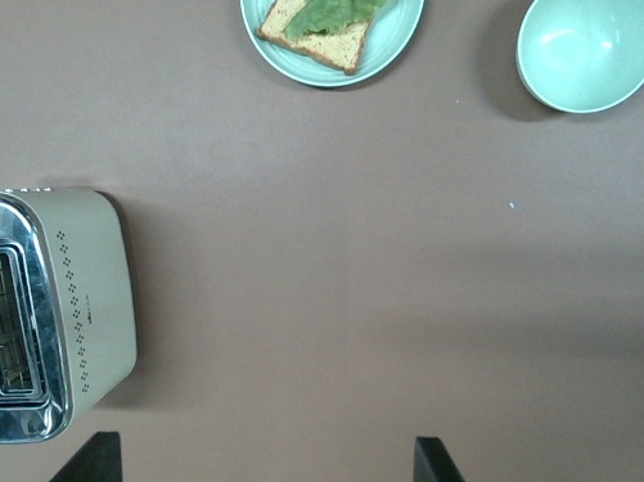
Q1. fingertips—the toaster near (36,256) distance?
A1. 0.383 metres

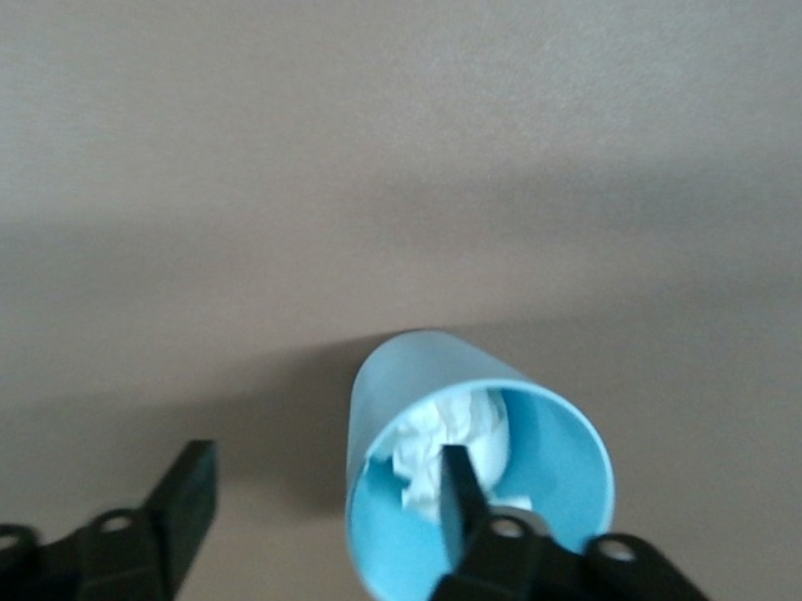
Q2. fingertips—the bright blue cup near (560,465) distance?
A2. 0.077 metres

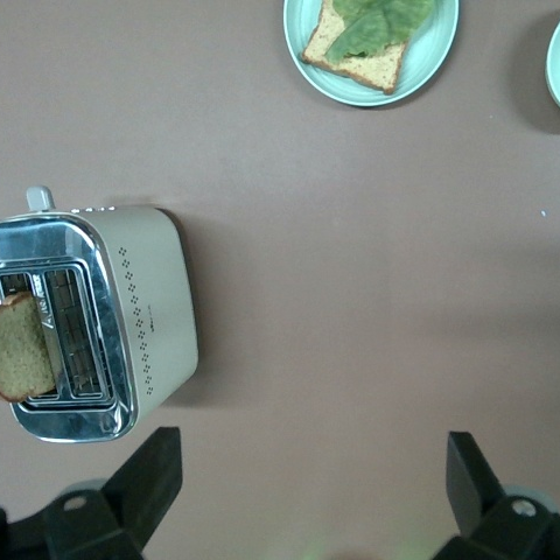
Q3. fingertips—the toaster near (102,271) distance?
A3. 0.376 metres

